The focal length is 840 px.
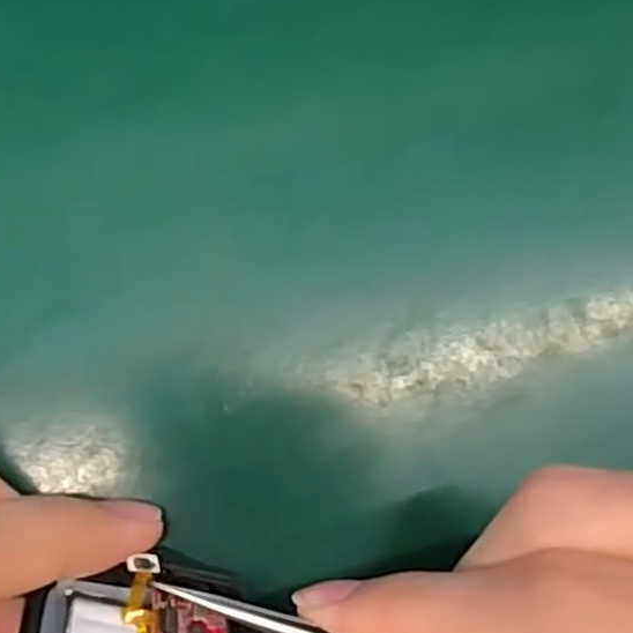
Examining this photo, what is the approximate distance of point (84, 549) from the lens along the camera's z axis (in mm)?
134

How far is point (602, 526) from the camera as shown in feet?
0.414

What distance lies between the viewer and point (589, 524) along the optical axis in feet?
0.416

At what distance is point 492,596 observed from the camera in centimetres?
12.2

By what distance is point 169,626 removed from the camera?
5.83 inches

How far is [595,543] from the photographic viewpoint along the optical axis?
12.5 centimetres

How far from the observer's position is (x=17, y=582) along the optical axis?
0.405 feet

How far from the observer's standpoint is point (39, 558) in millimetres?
127

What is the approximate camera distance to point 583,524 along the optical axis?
12.7cm
